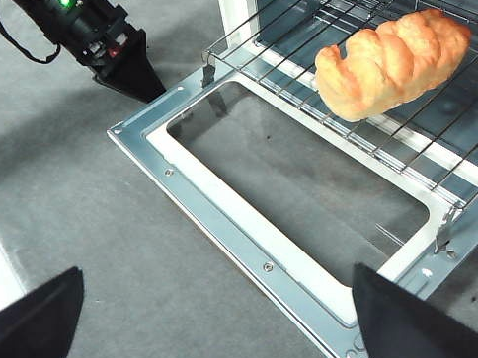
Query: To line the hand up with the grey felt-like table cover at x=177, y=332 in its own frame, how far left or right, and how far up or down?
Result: 3.1 centimetres left, 16.4 centimetres down
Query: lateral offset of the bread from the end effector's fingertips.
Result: 12.2 centimetres right
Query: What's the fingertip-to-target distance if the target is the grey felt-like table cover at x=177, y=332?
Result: Around 23.6 centimetres
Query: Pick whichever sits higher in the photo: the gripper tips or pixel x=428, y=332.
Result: The gripper tips
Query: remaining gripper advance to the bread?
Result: Around 20.4 centimetres
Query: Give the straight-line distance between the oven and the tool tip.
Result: Around 28.1 centimetres
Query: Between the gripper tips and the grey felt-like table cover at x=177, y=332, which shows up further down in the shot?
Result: The grey felt-like table cover at x=177, y=332
